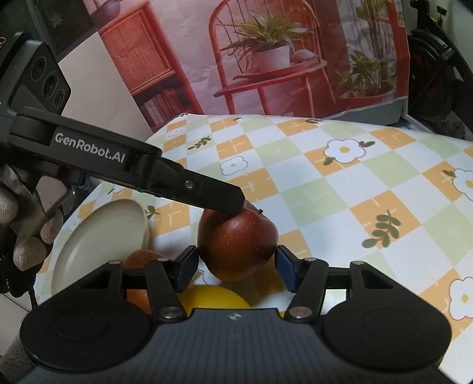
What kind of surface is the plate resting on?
It is on a table with a yellow and white checked covering decorated with flowers.
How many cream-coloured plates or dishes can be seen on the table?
There is one, over on the left.
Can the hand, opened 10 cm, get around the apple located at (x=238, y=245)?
Yes
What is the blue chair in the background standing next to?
The chair in the background is red, not blue, and it is beyond the table near some plants.
